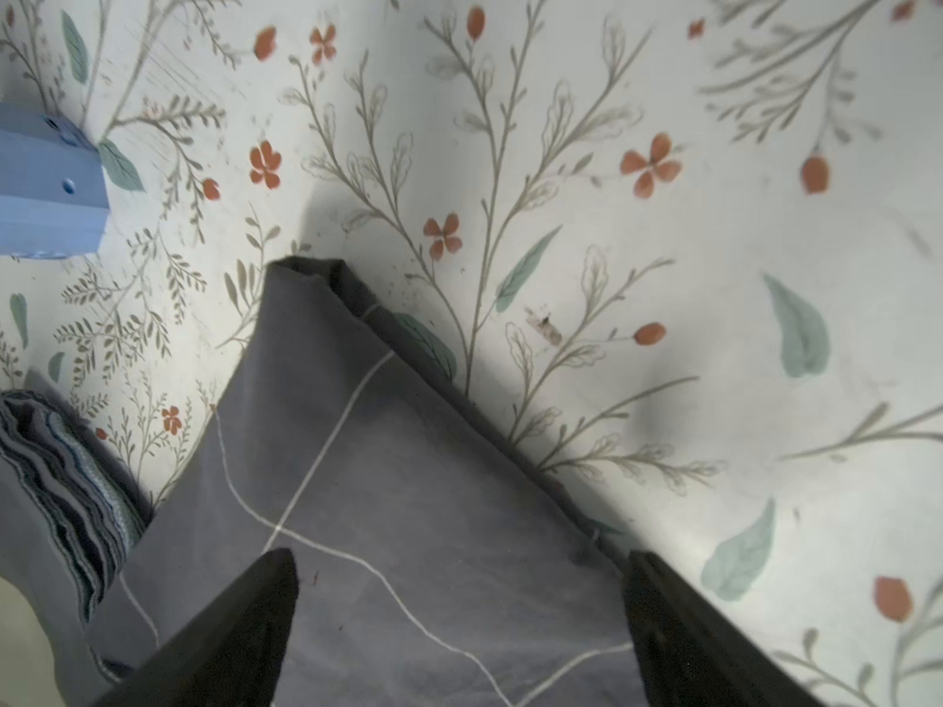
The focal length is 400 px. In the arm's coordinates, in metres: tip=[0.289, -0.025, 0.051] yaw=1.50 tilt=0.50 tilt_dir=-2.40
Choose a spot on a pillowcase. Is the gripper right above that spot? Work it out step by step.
Pillowcase: at (381, 489)
Going straight down, the gripper lands at: (503, 517)
Error right in the picture ~ -0.040 m
Error up in the picture ~ 0.003 m
Picture right, in the arm's axes = (cos(yaw), sin(yaw)) = (cos(1.50), sin(1.50)) = (0.071, 0.997)
Picture up, in the arm's axes = (-sin(yaw), cos(yaw)) = (-0.997, 0.071)
Move = error right * picture right + error up * picture up = -0.040 * (0.071, 0.997) + 0.003 * (-0.997, 0.071) = (-0.006, -0.040) m
New position = tip + move = (0.289, -0.025) + (-0.006, -0.040) = (0.283, -0.065) m
Length of the move = sqrt((-0.006)**2 + (-0.040)**2) = 0.040 m
Lined up (within 0.02 m)? 0.040 >= 0.02, so no
